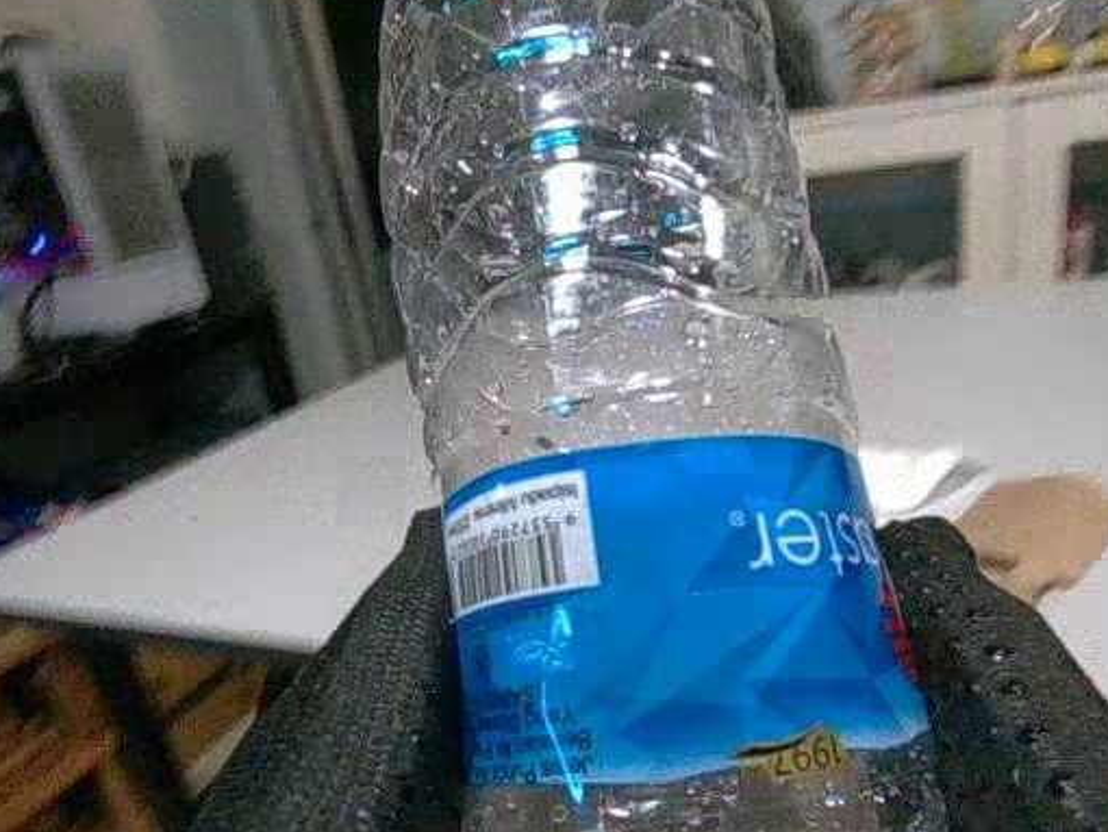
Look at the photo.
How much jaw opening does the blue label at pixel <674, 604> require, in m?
0.026
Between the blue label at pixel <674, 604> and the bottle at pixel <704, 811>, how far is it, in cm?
1.6
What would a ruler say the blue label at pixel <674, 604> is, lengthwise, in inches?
1.5
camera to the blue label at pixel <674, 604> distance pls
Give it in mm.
68
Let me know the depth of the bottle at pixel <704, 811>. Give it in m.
0.067
